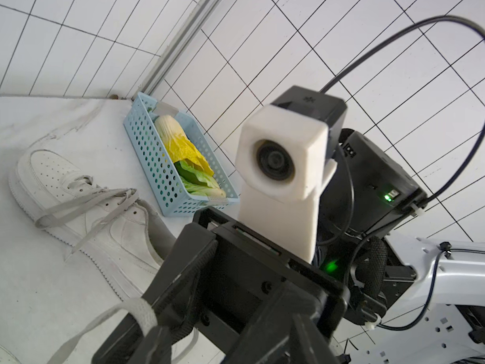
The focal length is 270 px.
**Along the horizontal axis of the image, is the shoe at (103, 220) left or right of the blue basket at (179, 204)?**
left

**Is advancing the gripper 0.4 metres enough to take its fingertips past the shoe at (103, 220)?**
yes

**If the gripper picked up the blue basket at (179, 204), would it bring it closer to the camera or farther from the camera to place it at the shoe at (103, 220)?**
closer

